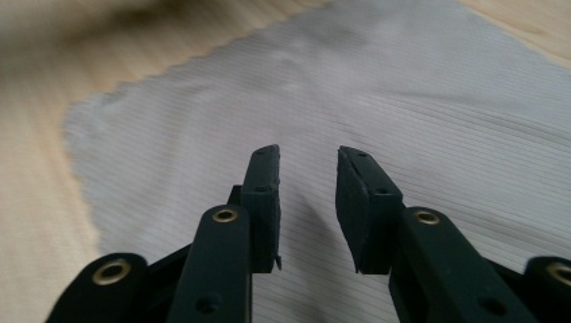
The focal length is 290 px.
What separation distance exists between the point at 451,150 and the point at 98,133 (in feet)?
0.573

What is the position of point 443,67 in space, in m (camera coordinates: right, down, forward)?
(0.091, -0.053, 0.166)

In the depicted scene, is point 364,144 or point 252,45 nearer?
point 364,144

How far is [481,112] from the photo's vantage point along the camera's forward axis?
0.151 meters

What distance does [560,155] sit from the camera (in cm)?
13.7

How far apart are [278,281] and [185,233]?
0.044 meters

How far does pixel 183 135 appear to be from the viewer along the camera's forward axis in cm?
14.7

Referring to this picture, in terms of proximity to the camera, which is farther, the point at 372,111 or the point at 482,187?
the point at 372,111

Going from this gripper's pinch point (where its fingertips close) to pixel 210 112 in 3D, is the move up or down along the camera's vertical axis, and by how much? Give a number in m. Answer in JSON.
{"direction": "up", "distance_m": 0.032}

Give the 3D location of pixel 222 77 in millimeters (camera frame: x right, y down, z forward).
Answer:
(-35, -48, 166)

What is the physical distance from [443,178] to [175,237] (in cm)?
12.0

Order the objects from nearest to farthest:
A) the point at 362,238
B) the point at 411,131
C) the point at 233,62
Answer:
the point at 362,238
the point at 411,131
the point at 233,62

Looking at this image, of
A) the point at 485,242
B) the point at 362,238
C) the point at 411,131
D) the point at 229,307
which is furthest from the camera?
the point at 411,131

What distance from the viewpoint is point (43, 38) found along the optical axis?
18.4 centimetres

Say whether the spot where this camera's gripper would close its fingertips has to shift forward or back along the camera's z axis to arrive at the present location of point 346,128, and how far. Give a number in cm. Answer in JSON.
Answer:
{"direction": "forward", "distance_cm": 3.4}

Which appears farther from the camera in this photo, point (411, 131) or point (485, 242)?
point (411, 131)

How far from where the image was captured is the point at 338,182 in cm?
9.6

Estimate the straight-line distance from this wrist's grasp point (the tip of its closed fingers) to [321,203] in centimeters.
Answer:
2.0

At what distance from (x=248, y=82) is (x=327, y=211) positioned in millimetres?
85

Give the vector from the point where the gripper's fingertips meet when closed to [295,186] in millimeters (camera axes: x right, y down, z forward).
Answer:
(-4, 5, 19)

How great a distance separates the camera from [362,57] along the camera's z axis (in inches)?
6.75

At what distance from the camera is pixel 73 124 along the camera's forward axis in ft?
0.496

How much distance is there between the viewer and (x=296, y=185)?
13.2cm

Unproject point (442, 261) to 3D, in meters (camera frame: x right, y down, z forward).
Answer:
(0.030, 0.019, 0.055)

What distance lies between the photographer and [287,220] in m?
0.124

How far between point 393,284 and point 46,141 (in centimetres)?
16.9
